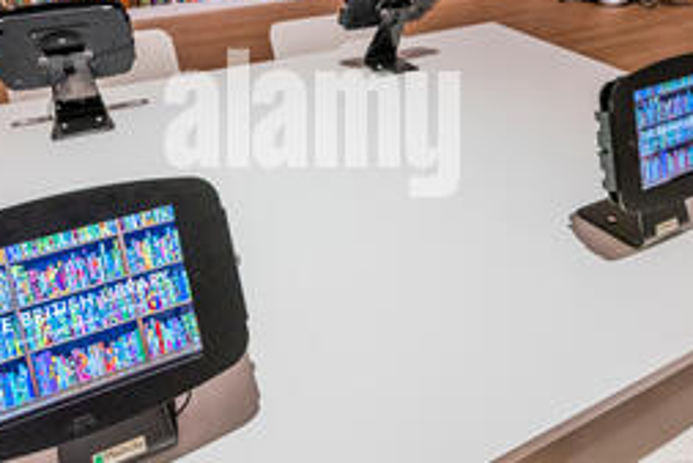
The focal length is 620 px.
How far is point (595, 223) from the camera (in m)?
0.77
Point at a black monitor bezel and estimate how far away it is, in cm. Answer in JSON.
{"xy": [78, 415], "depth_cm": 51.8}
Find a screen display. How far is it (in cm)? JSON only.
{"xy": [69, 313], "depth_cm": 52.5}
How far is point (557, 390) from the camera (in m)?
0.59
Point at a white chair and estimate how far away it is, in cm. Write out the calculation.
Location: (141, 69)
Endpoints: (9, 99), (173, 50)
Size in pixels = √((173 − 9)² + (99 − 50)²) = 171 px
Actual size ≈ 36.4 cm
Depth = focal length × actual size / size in pixels = 620 × 36.4 / 171 = 132.0 cm
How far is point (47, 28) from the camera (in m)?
0.97
